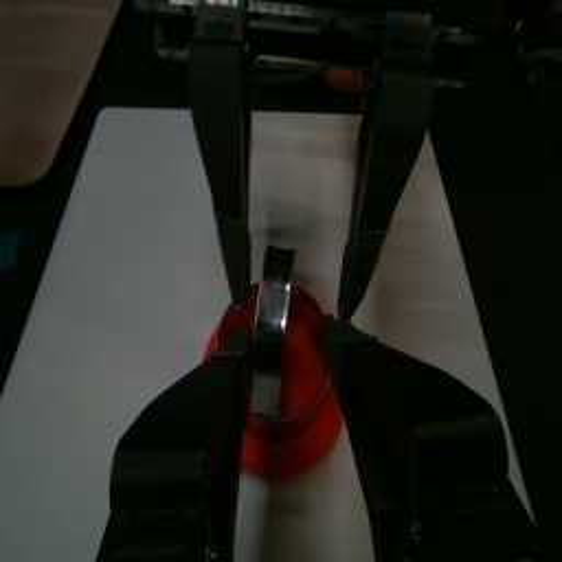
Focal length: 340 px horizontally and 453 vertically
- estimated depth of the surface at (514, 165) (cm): 25.3
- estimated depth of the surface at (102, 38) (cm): 30.7
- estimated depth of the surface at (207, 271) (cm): 20.9
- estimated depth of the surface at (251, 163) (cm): 24.9
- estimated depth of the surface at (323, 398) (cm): 15.8
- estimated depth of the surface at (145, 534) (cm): 6.7
